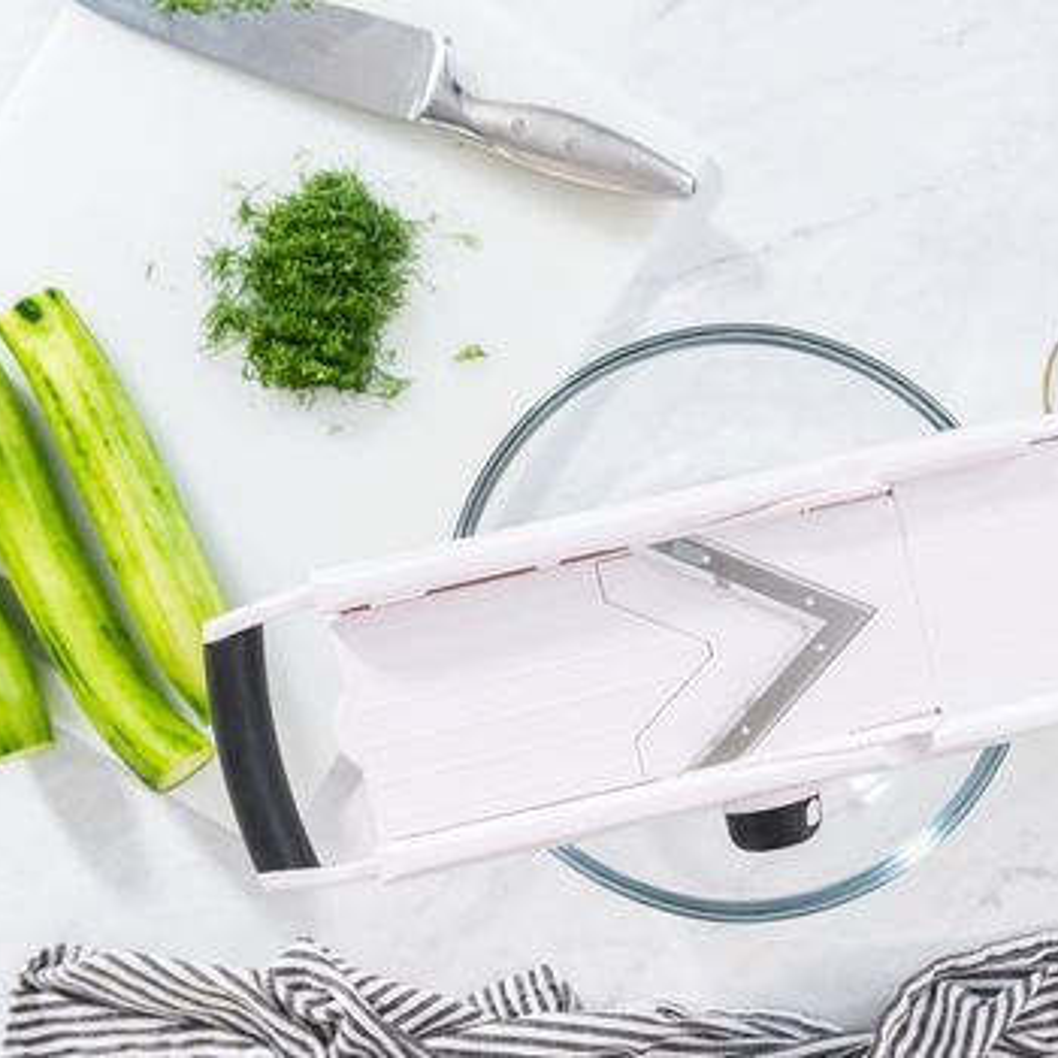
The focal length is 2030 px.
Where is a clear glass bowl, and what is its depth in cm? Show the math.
Position in the image: (684, 445)
Endpoints: (672, 331), (805, 911)
Size in pixels = √((805 − 672)² + (911 − 331)²) = 595 px
Real size ≈ 25.1 cm
Depth = focal length × real size ÷ size in pixels = 2030 × 25.1 ÷ 595 = 85.6 cm
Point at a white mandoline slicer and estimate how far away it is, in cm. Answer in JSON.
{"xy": [705, 651], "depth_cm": 69.1}
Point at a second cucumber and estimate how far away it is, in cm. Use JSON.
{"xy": [49, 560], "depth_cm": 85.2}
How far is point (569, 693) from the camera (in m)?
0.691
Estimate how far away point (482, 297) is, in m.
0.878
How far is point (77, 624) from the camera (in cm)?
85.3
